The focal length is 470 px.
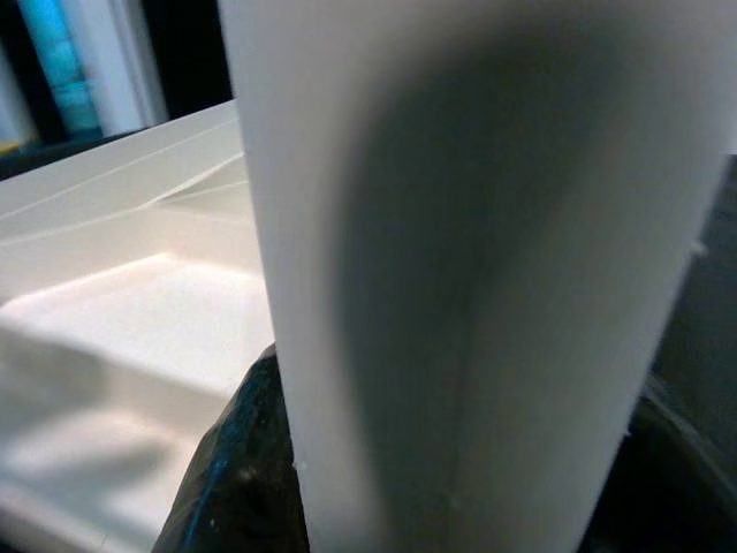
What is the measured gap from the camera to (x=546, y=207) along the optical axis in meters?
0.046

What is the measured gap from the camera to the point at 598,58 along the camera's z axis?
42 millimetres

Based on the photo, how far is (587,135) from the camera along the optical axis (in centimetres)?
4.4

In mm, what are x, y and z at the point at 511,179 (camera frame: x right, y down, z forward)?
(14, -9, 44)

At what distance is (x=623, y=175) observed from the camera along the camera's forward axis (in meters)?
0.047

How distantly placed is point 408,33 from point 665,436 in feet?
0.187

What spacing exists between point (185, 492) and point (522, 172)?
0.175 feet

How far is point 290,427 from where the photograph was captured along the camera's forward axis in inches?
2.40

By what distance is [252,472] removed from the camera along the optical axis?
0.057 meters

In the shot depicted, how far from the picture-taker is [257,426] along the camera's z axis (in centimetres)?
6.1

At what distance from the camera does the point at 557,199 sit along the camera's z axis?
46mm

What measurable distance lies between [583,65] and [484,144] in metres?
0.011

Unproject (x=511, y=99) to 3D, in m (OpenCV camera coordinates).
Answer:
(0.013, -0.016, 0.042)

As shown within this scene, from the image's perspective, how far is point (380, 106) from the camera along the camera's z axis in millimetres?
45

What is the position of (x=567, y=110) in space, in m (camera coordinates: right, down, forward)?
(0.018, -0.015, 0.043)

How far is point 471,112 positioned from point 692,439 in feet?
0.166

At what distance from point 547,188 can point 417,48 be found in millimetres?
18
